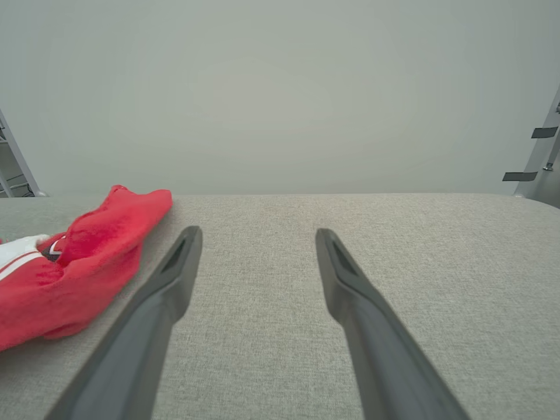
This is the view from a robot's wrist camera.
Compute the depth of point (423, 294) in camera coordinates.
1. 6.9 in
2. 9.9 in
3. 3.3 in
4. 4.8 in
2.
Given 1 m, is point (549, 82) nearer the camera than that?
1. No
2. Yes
2.
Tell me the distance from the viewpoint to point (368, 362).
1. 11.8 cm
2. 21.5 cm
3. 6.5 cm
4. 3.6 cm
3.
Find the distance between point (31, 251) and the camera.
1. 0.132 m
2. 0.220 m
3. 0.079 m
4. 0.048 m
2.
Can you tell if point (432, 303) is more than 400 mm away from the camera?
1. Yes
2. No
2.
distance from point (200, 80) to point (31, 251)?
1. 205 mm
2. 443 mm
2.
